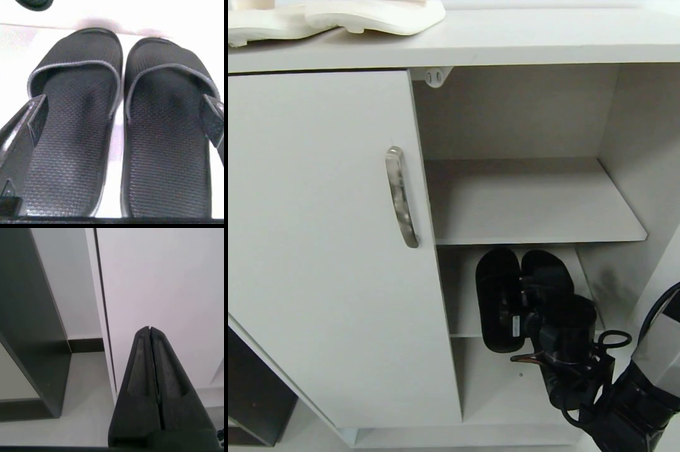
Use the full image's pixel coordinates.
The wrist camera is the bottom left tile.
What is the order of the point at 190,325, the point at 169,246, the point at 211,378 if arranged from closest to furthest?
the point at 169,246
the point at 190,325
the point at 211,378

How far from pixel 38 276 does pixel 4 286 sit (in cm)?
16.3

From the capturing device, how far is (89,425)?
1.957 feet

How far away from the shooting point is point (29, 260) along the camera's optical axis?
1.557 ft

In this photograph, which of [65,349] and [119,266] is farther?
[65,349]

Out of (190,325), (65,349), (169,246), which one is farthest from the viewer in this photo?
(65,349)

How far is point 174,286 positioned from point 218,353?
20.1 cm

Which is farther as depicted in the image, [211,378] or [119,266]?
[211,378]

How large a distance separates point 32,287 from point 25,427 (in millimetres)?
399

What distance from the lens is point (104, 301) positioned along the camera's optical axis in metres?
0.309

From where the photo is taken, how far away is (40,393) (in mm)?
507

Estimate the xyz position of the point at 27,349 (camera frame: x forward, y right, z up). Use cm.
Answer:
(44.4, -17.5, -2.0)

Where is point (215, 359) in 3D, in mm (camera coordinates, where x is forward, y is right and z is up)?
(411, 221, -40)

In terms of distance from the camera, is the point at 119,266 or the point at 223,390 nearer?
the point at 119,266

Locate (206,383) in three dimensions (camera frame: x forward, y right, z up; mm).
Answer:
(488, 237, -109)

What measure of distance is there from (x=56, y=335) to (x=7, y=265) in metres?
0.277

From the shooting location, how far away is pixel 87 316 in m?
0.670

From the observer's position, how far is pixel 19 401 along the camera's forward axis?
1.719 ft

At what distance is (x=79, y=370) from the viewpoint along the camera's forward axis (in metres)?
0.729

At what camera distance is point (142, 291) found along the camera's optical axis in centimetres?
29.0

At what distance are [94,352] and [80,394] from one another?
172 millimetres

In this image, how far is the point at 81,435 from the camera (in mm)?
580

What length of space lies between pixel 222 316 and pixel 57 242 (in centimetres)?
40.5
